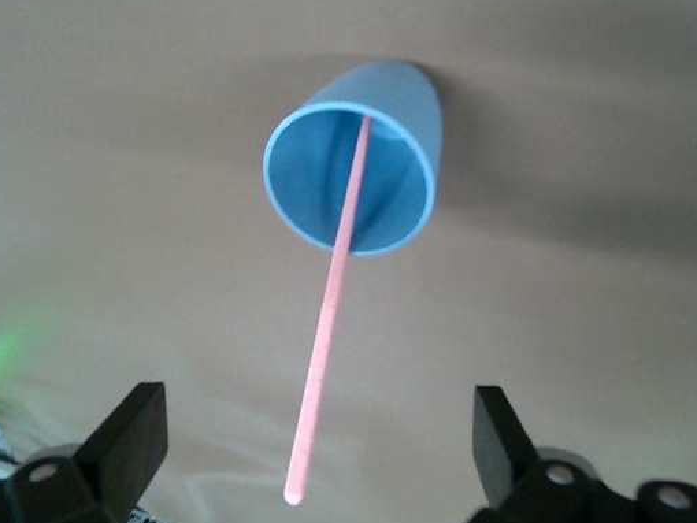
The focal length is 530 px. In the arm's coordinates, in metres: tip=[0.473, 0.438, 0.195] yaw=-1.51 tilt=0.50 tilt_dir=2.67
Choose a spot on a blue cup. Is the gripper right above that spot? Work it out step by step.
Blue cup: pixel (310, 149)
Spot straight below the gripper: (403, 196)
Gap right in the image ≈ -0.050 m
Gap up in the image ≈ 0.019 m
Image right, in the arm's axes = (cos(yaw), sin(yaw)) = (cos(-1.51), sin(-1.51)) = (0.061, -0.998)
Image up, in the arm's axes = (-sin(yaw), cos(yaw)) = (0.998, 0.061)
Move = gap right × image right + gap up × image up = -0.050 × (0.061, -0.998) + 0.019 × (0.998, 0.061) = (0.016, 0.051) m
Target = tip + move = (0.473, 0.438) + (0.016, 0.051) = (0.489, 0.489) m
Length of the move = √(0.016² + 0.051²) = 0.053 m
Lined up (within 0.02 m)? 0.053 ≥ 0.02, so no
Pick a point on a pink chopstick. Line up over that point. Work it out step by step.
Pink chopstick: pixel (307, 423)
Spot straight below the gripper: (403, 196)
Gap right in the image ≈ -0.018 m
Gap up in the image ≈ -0.052 m
Image right, in the arm's axes = (cos(yaw), sin(yaw)) = (cos(-1.51), sin(-1.51)) = (0.061, -0.998)
Image up, in the arm's axes = (-sin(yaw), cos(yaw)) = (0.998, 0.061)
Move = gap right × image right + gap up × image up = -0.018 × (0.061, -0.998) + (-0.052) × (0.998, 0.061) = (-0.053, 0.015) m
Target = tip + move = (0.473, 0.438) + (-0.053, 0.015) = (0.420, 0.453) m
Length of the move = √((-0.053)² + 0.015²) = 0.055 m
Lined up before the move (within 0.02 m)? 0.055 ≥ 0.02, so no
